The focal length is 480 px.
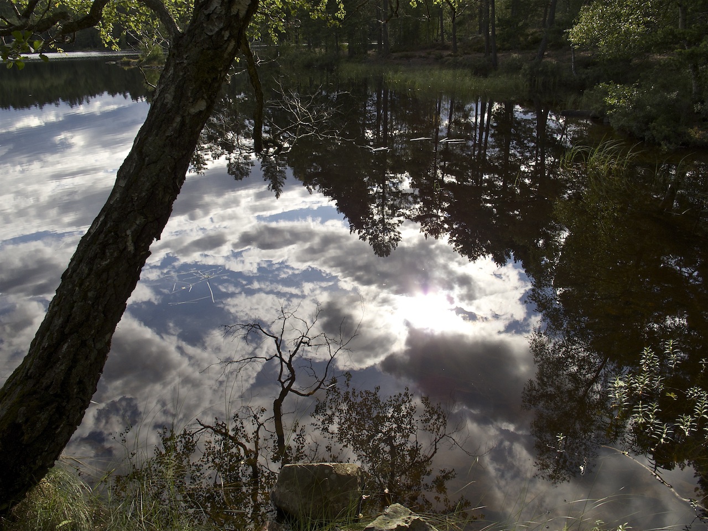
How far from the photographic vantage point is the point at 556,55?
99.4 ft

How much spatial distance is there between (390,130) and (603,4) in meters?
8.42

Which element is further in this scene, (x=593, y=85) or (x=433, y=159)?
(x=593, y=85)

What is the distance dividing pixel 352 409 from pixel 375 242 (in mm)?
4058

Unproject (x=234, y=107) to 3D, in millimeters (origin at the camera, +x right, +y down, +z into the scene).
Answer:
(-4962, -6597, 19781)

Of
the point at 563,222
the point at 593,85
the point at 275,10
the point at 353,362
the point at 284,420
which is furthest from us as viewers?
the point at 593,85

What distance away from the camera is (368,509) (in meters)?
3.45

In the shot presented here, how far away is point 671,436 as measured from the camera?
13.2 feet

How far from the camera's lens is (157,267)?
23.6 ft

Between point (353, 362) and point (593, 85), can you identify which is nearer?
point (353, 362)

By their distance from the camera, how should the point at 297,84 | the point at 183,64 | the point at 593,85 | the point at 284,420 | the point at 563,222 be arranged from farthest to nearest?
the point at 297,84, the point at 593,85, the point at 563,222, the point at 284,420, the point at 183,64

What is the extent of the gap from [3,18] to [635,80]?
2159 centimetres

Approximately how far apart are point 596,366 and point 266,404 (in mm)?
3433

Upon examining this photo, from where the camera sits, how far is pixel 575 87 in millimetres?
23234

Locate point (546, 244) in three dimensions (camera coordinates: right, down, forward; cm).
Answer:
(319, -34, 789)

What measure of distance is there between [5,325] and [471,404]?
5.50m

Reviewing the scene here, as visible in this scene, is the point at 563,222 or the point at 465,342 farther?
the point at 563,222

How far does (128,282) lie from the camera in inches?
99.0

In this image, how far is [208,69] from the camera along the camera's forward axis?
2.40m

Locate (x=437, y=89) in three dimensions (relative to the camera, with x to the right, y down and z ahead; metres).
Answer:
(4.28, -8.98, 24.30)

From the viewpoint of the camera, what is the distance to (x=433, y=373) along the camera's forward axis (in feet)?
16.3

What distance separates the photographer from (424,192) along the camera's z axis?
10672 millimetres

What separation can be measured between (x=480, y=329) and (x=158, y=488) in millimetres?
3839
